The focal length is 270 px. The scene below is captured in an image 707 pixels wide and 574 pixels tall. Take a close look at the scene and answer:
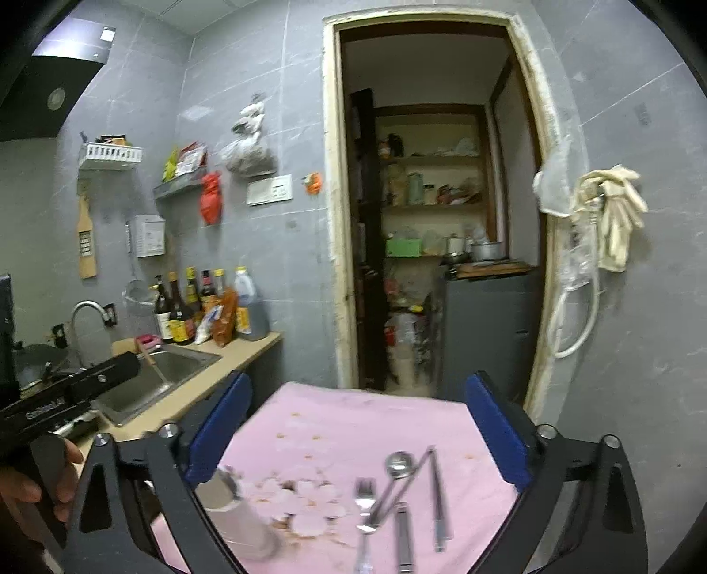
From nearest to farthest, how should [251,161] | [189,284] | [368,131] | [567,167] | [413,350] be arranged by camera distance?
[567,167]
[251,161]
[189,284]
[368,131]
[413,350]

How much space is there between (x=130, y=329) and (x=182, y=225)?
0.479 meters

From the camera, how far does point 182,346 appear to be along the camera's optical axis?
82.7 centimetres

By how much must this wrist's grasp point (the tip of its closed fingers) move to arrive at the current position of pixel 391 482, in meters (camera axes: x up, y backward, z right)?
(-0.236, -0.204, 0.052)

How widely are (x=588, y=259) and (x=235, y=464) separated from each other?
0.893m

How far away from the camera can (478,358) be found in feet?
3.772

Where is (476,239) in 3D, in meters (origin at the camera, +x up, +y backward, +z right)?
(0.412, -1.740, 0.841)

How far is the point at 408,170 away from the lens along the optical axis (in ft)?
6.276

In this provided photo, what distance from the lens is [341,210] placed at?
81.9cm

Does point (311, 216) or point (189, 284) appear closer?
point (311, 216)

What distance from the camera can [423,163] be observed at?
73.03 inches

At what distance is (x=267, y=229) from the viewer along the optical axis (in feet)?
2.851

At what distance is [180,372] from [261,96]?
1022mm

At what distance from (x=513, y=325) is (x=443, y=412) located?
82.3 cm

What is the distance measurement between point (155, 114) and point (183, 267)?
2.377 feet

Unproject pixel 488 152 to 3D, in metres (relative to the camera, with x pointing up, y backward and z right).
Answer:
(1.044, -1.588, 0.956)

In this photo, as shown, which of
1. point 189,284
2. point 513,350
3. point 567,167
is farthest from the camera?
point 513,350

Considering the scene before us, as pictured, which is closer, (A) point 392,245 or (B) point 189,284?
(B) point 189,284

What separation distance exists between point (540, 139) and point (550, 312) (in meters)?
0.568

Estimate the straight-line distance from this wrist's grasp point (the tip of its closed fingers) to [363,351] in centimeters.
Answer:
93.4

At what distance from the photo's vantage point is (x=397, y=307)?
2064 mm

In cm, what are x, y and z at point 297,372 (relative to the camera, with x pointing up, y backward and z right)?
(-27.6, -97.2, -21.6)

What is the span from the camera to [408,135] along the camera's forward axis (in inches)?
72.44

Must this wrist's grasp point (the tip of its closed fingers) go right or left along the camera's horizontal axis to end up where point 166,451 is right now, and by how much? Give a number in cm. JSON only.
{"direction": "left", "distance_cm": 5.5}

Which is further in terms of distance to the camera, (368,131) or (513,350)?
(368,131)

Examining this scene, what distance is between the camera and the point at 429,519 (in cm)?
25.9

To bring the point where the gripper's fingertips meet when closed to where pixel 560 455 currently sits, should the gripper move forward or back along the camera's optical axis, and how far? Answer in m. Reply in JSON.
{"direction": "back", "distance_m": 0.077}
